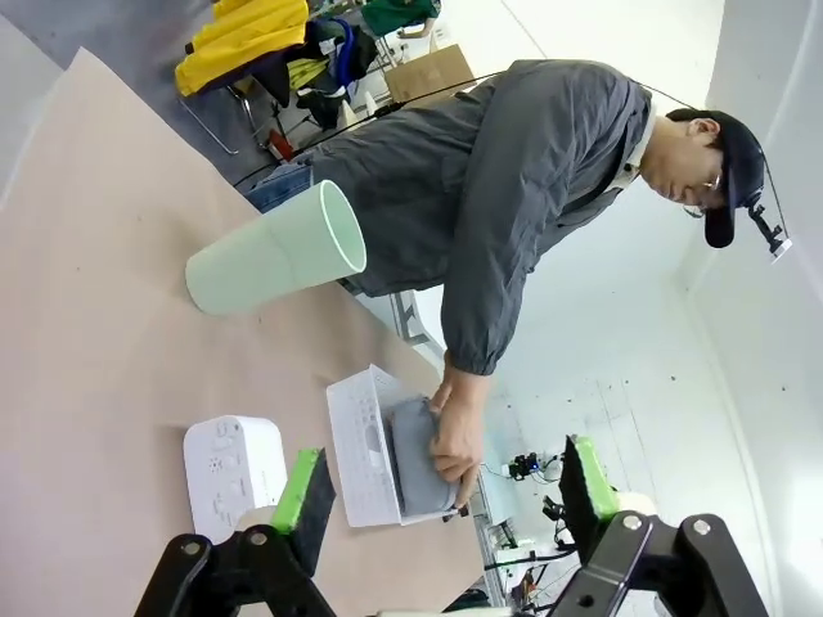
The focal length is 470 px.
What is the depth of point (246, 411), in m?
0.440
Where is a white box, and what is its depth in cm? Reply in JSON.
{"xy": [361, 399], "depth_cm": 59.7}
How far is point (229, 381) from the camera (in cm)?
43.1
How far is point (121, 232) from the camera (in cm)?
34.0
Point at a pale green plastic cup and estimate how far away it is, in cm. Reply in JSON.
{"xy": [306, 243], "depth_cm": 37.3}
